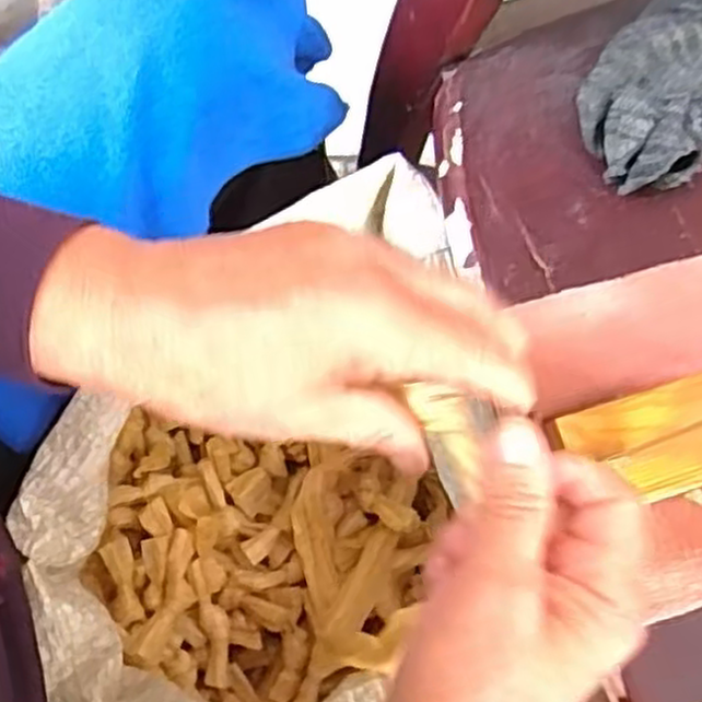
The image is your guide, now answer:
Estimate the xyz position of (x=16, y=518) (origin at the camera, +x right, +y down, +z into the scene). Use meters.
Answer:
(-0.171, 0.086, 0.408)

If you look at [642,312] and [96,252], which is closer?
[96,252]

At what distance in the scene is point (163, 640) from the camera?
0.486m

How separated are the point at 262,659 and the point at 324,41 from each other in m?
0.399

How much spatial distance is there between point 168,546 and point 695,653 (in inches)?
11.77

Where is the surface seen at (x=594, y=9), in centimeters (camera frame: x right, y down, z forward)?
(13.6, -19.3, 48.8)

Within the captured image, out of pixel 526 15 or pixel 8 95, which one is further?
pixel 526 15

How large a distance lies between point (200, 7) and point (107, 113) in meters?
0.072

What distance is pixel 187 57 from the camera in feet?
1.366

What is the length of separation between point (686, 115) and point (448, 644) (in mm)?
293

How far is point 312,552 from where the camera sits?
513 millimetres

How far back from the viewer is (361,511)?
1.799 ft

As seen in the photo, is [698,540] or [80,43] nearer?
[698,540]

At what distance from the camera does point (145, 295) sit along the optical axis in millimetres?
241

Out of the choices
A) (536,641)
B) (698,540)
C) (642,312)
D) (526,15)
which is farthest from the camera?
(526,15)

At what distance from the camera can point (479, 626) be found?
0.825ft

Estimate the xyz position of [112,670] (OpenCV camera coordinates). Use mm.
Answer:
(-122, 163, 408)

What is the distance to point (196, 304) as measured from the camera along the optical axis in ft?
0.787

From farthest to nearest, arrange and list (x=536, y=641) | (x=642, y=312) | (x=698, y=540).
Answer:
(x=642, y=312) → (x=698, y=540) → (x=536, y=641)

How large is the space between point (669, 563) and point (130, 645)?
0.299 m

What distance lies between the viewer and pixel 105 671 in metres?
0.403

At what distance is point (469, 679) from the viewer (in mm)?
248

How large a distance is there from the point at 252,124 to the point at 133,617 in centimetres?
30.1
